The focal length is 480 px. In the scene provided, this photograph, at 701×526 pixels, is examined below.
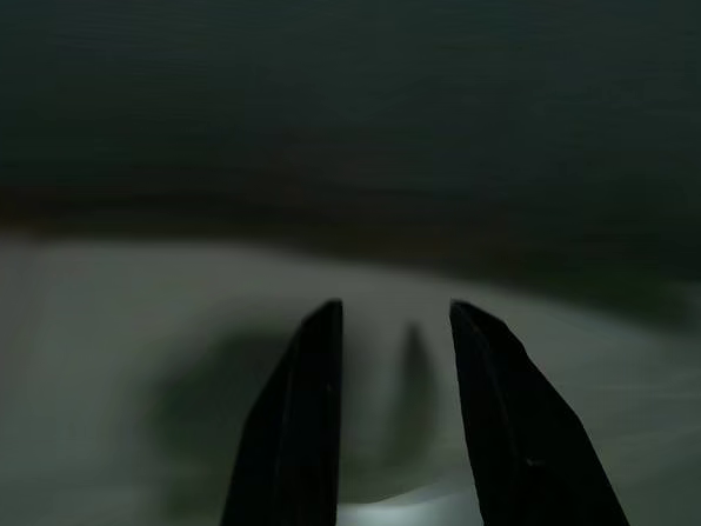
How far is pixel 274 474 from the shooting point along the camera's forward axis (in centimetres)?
6.7

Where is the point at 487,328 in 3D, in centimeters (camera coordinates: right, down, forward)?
(2.6, 1.3, 9.0)

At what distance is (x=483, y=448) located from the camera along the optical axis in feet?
0.272

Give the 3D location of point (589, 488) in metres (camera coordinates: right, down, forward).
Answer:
(0.032, 0.030, 0.063)

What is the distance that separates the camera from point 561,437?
0.070 m

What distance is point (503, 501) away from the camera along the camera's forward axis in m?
0.073

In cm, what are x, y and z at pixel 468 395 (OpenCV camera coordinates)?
(2.3, 2.6, 9.4)

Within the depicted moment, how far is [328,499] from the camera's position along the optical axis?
0.075 m

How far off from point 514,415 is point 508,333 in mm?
19

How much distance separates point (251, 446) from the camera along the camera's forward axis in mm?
72

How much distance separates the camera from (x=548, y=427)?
0.071m

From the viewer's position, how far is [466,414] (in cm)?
9.6

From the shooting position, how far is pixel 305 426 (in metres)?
0.072
